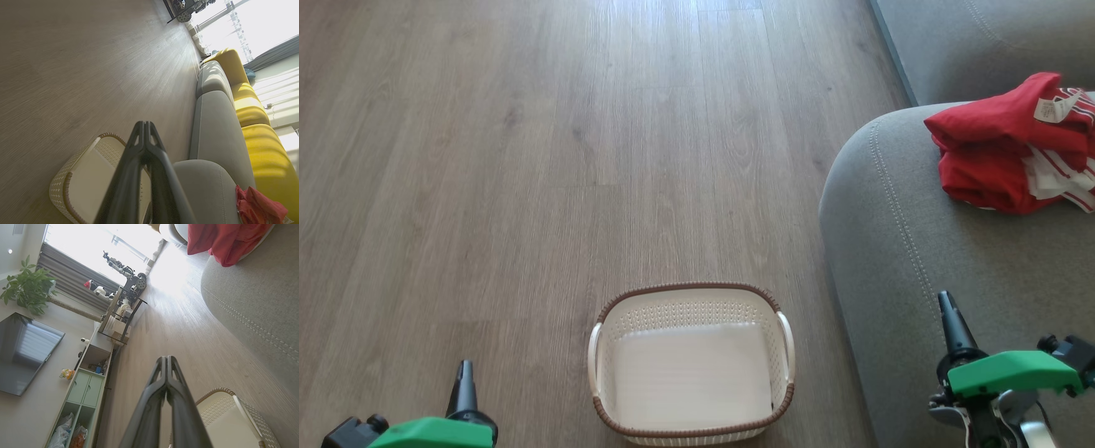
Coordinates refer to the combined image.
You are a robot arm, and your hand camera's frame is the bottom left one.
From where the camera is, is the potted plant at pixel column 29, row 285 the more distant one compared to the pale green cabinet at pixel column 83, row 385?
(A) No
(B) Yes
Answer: (B)
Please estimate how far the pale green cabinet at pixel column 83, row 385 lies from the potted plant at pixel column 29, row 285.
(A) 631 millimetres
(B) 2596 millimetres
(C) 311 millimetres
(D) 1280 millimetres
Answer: (B)
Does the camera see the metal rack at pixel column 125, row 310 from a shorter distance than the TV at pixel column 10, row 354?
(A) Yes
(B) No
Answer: (B)
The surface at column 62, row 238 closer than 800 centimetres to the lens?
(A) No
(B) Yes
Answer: (B)
